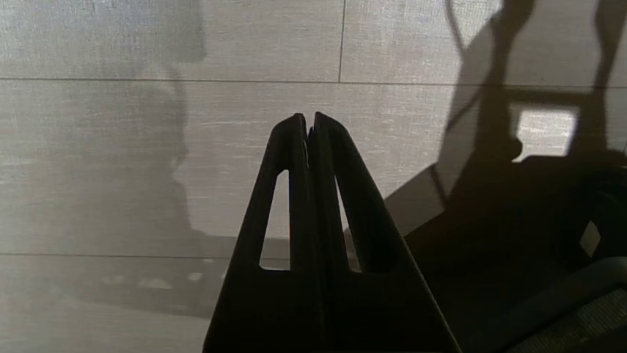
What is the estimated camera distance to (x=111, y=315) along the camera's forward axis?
537 mm

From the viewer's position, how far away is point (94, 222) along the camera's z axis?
1.565 feet

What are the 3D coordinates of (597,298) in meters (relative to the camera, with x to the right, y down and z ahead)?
(0.173, 0.074, 0.314)

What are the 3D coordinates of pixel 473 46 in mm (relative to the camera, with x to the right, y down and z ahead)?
(139, -114, 425)

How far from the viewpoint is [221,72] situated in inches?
16.37

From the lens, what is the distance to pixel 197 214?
18.92 inches

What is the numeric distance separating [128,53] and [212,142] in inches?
4.34

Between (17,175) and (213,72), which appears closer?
(213,72)

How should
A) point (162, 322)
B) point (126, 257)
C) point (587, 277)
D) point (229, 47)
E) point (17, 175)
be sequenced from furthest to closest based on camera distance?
1. point (162, 322)
2. point (126, 257)
3. point (17, 175)
4. point (229, 47)
5. point (587, 277)

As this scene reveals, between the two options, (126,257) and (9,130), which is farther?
(126,257)

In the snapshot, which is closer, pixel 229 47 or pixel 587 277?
pixel 587 277

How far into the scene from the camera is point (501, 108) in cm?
45.4

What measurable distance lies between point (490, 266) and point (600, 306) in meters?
0.206

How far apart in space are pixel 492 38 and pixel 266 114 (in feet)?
0.684

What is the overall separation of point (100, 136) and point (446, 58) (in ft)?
1.071

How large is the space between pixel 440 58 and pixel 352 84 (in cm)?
8.0

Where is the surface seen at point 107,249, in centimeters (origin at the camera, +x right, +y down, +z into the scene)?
(-22.0, 7.8, 49.4)

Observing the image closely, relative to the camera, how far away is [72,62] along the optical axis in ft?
1.315

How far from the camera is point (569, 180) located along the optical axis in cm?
49.6

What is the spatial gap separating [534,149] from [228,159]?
0.293 metres

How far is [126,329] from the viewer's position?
1.800 ft

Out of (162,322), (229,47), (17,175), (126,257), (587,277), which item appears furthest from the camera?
(162,322)

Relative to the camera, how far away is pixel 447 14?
1.346 ft
